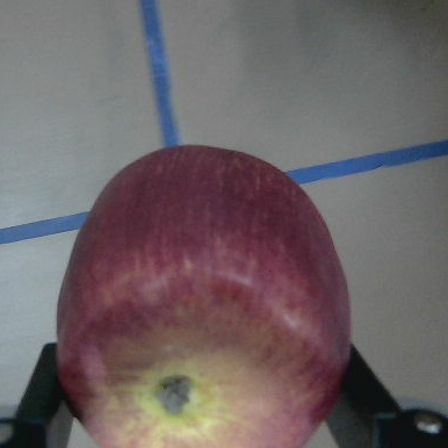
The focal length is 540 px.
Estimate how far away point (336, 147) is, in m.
0.315
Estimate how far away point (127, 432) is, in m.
0.130
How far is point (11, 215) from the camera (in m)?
0.318
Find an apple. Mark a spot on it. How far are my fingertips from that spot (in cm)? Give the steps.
Where the fingertips would meet: at (195, 367), depth ≈ 16.0 cm
Apple: at (204, 315), depth ≈ 12.5 cm
Ahead = object depth − fingertip depth = 12.5 − 16.0 = -3.5 cm
Right of the fingertips ≈ 0.0 cm
Down from the fingertips ≈ -2.5 cm
Distance = √(ahead² + right² + down²) = √((-3.5)² + 0.0² + (-2.5)²) = 4.3 cm
